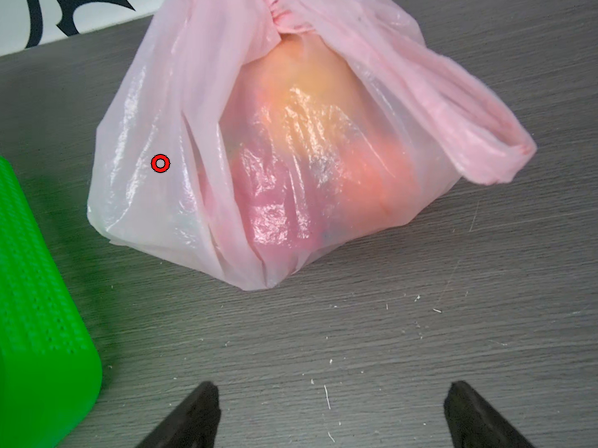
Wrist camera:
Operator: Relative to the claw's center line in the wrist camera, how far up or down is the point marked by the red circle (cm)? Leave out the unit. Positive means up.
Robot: 5.1
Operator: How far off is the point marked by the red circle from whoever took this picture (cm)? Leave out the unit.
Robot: 15.5
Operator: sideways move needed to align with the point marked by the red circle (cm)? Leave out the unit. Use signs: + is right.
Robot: -10.1
